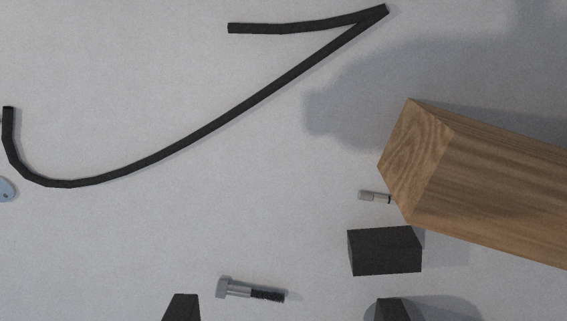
**Question:** I'm trying to aim at the block at pixel (478,182) — tell me the sideways and up/down shift. Measure in centimetres. A rough figure will do. Count right and up as positive.
**Answer:** 10, 1

**Question:** How much higher or lower than the tool line is the point at (259,99), as seen by the wrist camera, in centimetres? A rough figure will do. Count up as positive.
**Answer:** 4

**Question:** Measure the sideways offset of the bolt at pixel (245,292) from the jaws. Measure in centimetres. A rough figure will do. Use signs: + is right.
**Answer:** -4

**Question:** The block at pixel (384,251), the point at (417,15): which is nearer to the fingertips?
**Answer:** block at pixel (384,251)

**Question:** How far are the tips of the gripper jaws from the point at (246,146), in centimetres? A rough figure will do.
**Answer:** 17

**Question:** If we only count the gripper's forward direction, how far is the bolt at pixel (245,292) from the fingertips, in centimetres? A rough figure will do.
**Answer:** 16

